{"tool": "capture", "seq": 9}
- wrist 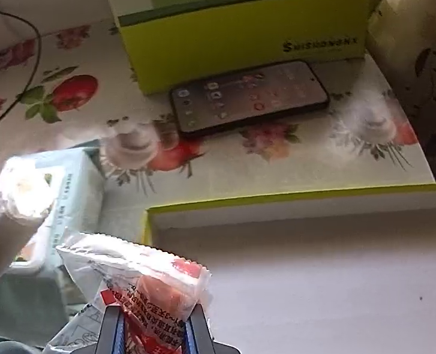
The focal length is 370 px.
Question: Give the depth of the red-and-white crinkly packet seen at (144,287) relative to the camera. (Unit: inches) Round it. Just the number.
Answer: 4

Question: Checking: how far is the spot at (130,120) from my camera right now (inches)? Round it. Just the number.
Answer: 16

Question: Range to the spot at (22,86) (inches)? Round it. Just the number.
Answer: 18

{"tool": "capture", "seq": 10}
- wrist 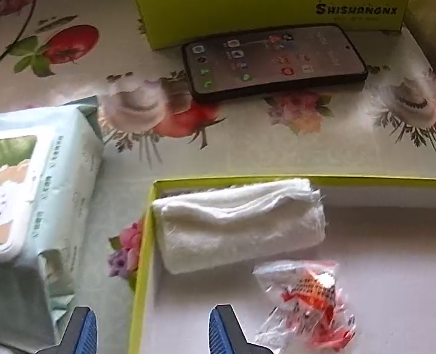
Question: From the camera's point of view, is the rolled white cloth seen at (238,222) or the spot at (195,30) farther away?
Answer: spot at (195,30)

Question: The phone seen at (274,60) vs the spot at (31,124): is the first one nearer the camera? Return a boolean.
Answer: False

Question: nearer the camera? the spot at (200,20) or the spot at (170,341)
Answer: spot at (170,341)

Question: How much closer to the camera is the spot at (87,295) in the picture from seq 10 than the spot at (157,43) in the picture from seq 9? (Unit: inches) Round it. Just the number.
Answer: 5

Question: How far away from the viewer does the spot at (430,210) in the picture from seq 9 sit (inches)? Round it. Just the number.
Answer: 11

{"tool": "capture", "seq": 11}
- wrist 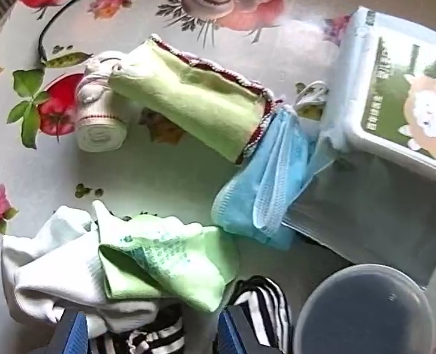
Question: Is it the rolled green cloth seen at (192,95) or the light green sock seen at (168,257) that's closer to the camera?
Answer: light green sock

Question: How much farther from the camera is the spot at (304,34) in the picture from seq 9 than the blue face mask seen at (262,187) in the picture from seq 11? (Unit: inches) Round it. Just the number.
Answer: 6

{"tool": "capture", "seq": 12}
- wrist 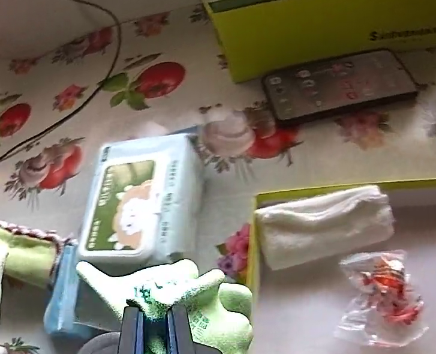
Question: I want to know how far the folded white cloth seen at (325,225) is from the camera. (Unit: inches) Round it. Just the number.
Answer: 11

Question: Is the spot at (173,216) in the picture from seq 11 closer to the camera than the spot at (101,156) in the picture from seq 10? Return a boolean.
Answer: True

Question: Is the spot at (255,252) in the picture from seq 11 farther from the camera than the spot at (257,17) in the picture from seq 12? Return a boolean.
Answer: False

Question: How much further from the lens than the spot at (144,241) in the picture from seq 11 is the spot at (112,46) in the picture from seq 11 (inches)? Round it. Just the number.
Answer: 6

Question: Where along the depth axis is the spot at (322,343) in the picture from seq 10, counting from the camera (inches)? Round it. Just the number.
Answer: 7

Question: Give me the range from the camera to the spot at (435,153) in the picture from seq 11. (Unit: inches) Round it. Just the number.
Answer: 7

